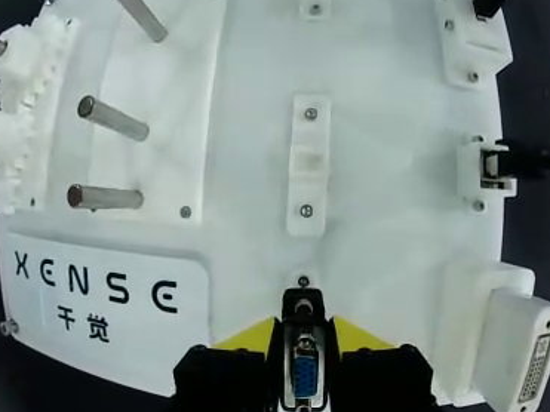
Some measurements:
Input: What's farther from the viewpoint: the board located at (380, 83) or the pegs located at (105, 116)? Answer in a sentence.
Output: Between the board located at (380, 83) and the pegs located at (105, 116), the object deeper in the scene is the board.
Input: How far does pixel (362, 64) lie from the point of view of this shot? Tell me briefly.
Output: The camera sees pixel (362, 64) at a depth of 5.0 inches.
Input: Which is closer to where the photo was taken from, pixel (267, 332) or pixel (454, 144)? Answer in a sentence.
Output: Of pixel (267, 332) and pixel (454, 144), nearest the camera position is pixel (267, 332).
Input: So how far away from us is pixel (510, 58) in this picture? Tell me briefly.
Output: The z-distance from the camera to pixel (510, 58) is 4.0 inches.
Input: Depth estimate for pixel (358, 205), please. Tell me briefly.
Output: In camera coordinates, pixel (358, 205) has a depth of 5.0 inches.
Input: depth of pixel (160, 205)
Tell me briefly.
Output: In camera coordinates, pixel (160, 205) has a depth of 5.1 inches.
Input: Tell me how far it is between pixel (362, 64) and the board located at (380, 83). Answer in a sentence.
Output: The real-world distance between pixel (362, 64) and the board located at (380, 83) is approximately 0.5 inches.
